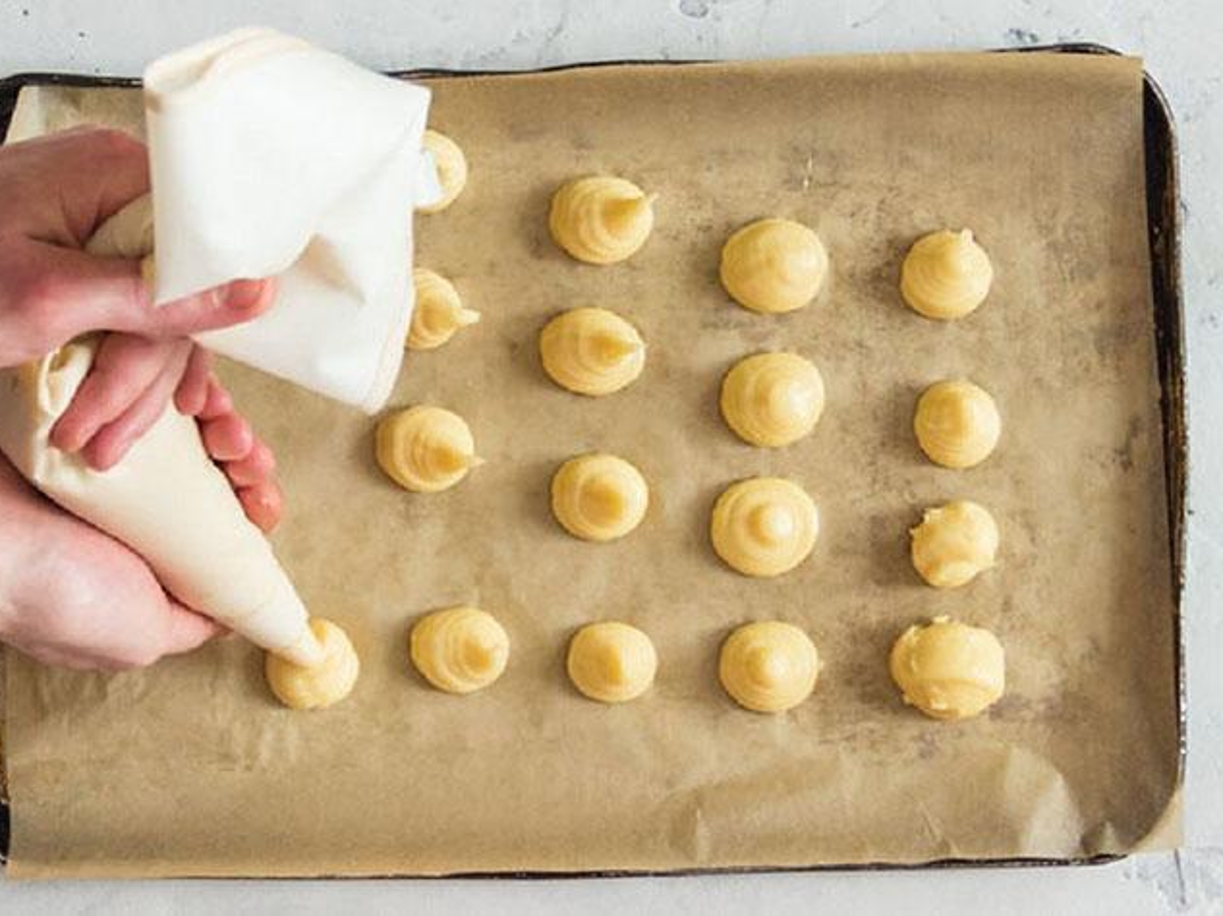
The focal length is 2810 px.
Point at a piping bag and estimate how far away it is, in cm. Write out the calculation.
Position in the image: (223, 221)
Edges: (153, 569), (321, 53)
Apparent size = sqrt((321 - 153)^2 + (569 - 53)^2) = 543 px
True size: about 15.6 cm
Distance from the camera = focal length * true size / apparent size = 2810 * 15.6 / 543 = 80.7 cm
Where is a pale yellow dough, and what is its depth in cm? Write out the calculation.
Position in the image: (947, 669)
Edges: (891, 658), (1001, 679)
Apparent size = sqrt((1001 - 891)^2 + (679 - 658)^2) = 112 px
True size: about 4.0 cm
Distance from the camera = focal length * true size / apparent size = 2810 * 4.0 / 112 = 100.4 cm
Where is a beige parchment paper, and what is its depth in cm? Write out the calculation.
Position in the image: (669, 576)
Edges: (12, 847), (1142, 286)
Apparent size = sqrt((1142 - 12)^2 + (847 - 286)^2) = 1262 px
True size: about 45.9 cm
Distance from the camera = focal length * true size / apparent size = 2810 * 45.9 / 1262 = 102.2 cm
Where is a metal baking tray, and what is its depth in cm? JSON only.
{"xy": [1173, 410], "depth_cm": 101.3}
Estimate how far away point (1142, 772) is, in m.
1.01
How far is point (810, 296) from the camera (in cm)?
102.0
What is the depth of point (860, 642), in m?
1.02
